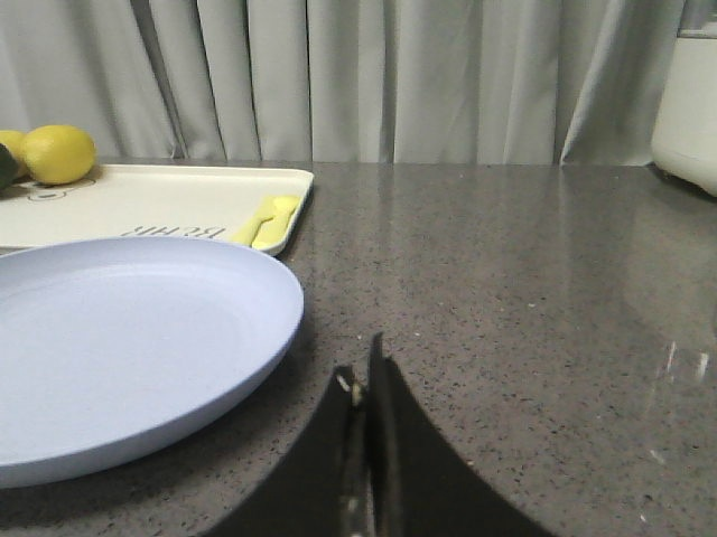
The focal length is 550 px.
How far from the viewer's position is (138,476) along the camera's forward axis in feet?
0.74

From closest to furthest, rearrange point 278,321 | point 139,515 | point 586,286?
point 139,515 → point 278,321 → point 586,286

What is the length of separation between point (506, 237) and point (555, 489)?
11.49 inches

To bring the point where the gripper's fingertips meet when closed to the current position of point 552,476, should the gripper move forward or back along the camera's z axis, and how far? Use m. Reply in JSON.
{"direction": "forward", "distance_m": 0.109}

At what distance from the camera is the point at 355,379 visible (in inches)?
4.07

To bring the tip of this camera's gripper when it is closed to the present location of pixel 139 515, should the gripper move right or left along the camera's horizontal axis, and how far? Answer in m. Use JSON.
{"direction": "left", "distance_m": 0.083}

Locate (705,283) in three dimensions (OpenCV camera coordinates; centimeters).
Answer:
(25.2, 2.0, 40.0)

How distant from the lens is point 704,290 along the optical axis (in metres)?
0.39

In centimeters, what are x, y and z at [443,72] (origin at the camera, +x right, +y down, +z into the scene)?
(11.1, -23.1, 69.7)

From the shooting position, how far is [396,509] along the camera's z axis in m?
0.07

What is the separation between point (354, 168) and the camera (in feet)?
2.39

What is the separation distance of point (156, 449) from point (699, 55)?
0.61 m

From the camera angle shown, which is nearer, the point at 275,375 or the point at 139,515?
the point at 139,515

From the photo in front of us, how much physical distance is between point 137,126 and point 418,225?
0.46 metres

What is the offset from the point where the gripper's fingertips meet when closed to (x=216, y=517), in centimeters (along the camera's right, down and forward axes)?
(-5.4, 6.5, 8.9)

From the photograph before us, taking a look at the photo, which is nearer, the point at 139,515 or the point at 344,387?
the point at 344,387

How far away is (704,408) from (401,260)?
0.23 m

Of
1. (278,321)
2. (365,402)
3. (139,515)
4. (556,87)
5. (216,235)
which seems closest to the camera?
(365,402)

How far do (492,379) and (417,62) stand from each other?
0.50 m

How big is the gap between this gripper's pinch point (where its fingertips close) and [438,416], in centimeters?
15.4

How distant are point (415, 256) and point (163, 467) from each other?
265mm

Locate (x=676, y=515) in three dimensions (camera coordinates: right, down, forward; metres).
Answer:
(0.120, 0.098, 0.208)

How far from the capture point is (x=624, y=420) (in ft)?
0.85

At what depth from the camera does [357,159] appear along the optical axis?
76.7 cm

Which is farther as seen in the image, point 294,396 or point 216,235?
point 216,235

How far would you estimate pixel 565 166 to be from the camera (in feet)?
2.43

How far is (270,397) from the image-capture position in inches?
10.73
